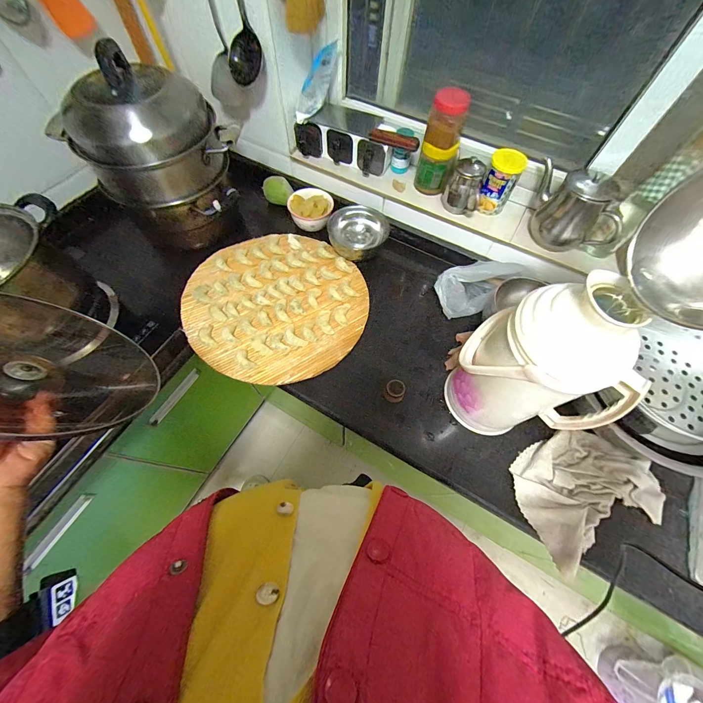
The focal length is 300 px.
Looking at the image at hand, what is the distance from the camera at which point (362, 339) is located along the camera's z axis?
698 mm

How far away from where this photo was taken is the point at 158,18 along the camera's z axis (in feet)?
2.396

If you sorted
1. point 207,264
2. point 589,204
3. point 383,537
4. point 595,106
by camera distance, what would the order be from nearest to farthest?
point 383,537
point 589,204
point 207,264
point 595,106

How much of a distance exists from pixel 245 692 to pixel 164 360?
645mm

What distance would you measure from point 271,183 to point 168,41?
411 mm

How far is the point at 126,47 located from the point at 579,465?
1.471 meters

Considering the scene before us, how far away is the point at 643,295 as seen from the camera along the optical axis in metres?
0.327

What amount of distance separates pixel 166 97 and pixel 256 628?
869mm

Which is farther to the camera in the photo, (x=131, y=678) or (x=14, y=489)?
(x=14, y=489)

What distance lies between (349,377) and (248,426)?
852 millimetres

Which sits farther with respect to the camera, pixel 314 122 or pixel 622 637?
pixel 622 637

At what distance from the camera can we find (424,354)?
703 mm

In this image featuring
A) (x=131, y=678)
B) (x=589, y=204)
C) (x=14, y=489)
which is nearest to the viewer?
(x=131, y=678)

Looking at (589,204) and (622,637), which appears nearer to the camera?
(589,204)

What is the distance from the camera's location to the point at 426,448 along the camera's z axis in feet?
2.017

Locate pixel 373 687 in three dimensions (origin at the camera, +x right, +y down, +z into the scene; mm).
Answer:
(11, 169, 152)

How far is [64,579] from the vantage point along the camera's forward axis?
0.329 m

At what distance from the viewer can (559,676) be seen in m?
0.162

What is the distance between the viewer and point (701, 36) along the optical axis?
0.448m

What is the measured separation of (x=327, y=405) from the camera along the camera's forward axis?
2.117 feet

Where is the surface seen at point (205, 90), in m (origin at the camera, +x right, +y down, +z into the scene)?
(-0.444, -0.793, 0.918)

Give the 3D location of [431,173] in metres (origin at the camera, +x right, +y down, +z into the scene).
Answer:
(0.192, -0.428, 0.726)

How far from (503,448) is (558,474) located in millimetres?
98
